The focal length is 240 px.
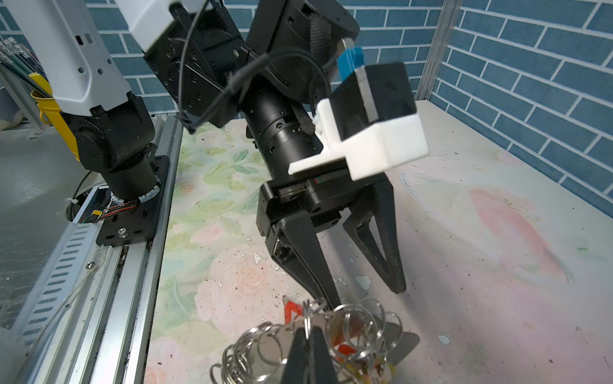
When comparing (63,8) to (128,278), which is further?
(128,278)

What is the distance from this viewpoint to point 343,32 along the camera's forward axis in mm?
162

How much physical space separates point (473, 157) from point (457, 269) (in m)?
0.310

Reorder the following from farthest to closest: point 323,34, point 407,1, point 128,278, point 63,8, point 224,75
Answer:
point 407,1 → point 128,278 → point 63,8 → point 224,75 → point 323,34

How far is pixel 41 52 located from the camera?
242 millimetres

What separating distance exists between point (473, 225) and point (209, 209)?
42.2 centimetres

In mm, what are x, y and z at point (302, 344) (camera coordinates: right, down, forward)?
(-1, 49, 81)

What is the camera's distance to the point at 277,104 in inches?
8.10

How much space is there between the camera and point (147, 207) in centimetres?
37.4

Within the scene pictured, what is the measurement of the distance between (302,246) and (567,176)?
2.018 ft

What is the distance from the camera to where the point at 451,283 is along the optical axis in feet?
1.011

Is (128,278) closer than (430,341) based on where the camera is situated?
No

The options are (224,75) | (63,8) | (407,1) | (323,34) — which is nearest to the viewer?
(323,34)

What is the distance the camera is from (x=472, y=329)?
267mm

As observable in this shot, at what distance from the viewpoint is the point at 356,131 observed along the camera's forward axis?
0.391 feet

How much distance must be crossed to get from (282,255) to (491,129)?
677mm

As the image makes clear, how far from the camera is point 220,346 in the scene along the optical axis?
246 mm

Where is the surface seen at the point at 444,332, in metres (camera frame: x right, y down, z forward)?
(0.153, 0.146, 0.264)

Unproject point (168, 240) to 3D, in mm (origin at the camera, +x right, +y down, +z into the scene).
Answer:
(-196, 66, 343)

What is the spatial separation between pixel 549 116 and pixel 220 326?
69.8 cm

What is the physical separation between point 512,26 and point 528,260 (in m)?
0.499

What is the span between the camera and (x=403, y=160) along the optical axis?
0.109 m

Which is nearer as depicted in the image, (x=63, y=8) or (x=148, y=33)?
(x=148, y=33)
